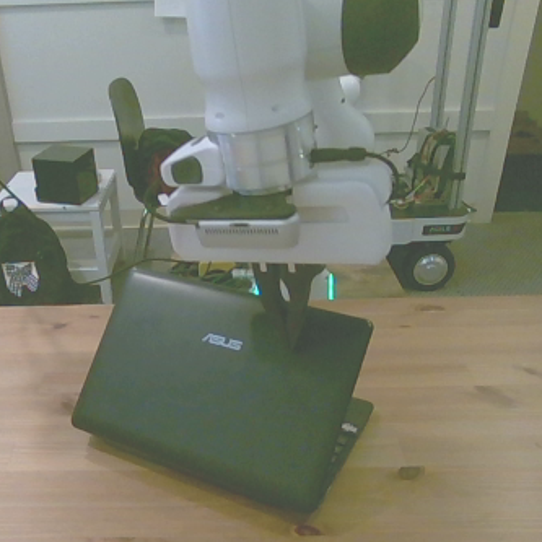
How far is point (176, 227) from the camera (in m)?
0.573
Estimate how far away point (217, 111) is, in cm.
47.9
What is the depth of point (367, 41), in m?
0.494
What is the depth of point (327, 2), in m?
0.486
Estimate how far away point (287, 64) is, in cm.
45.2
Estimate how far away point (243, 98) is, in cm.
46.2
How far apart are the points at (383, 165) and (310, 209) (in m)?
0.065
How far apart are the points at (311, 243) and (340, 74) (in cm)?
14.6
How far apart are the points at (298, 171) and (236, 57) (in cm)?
9.7
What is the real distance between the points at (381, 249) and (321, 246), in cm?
4.9
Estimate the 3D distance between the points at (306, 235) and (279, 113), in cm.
10.5
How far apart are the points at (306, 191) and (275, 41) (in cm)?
11.4
